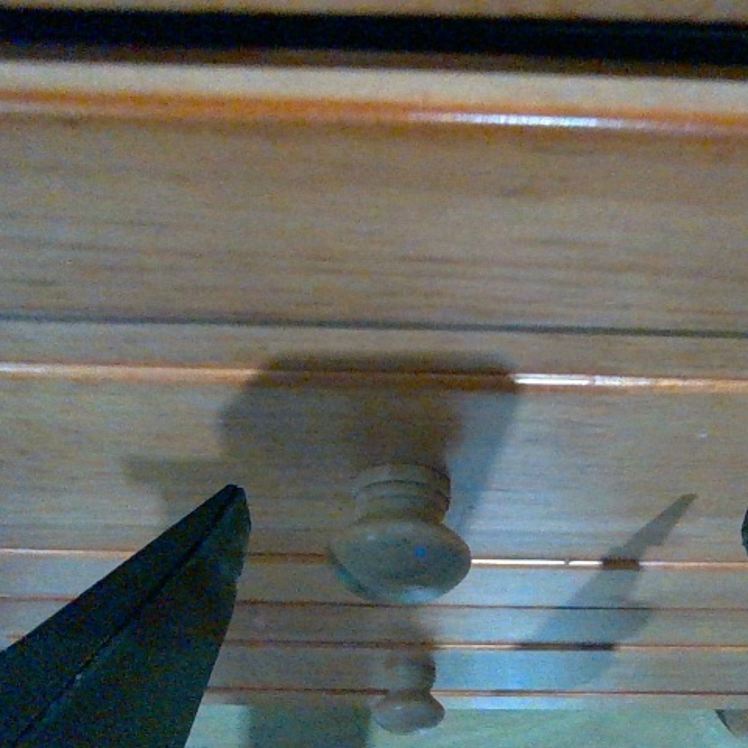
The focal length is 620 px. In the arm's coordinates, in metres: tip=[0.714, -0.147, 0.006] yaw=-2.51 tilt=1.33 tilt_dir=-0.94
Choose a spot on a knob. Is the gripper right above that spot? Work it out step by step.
Knob: pixel (399, 557)
Where the gripper would land: (493, 513)
Offset right in the image ≈ -0.015 m
Offset up in the image ≈ -0.009 m
Image right, in the arm's axes = (cos(yaw), sin(yaw)) = (cos(-2.51), sin(-2.51)) = (-0.807, -0.590)
Image up, in the arm's axes = (-sin(yaw), cos(yaw)) = (0.590, -0.807)
Move = offset right × image right + offset up × image up = -0.015 × (-0.807, -0.590) + (-0.009) × (0.590, -0.807) = (0.007, 0.016) m
Goal = tip + move = (0.714, -0.147) + (0.007, 0.016) = (0.721, -0.131) m
Length of the move = √(0.007² + 0.016²) = 0.017 m
Lined up (within 0.02 m)? 0.017 < 0.02, so yes
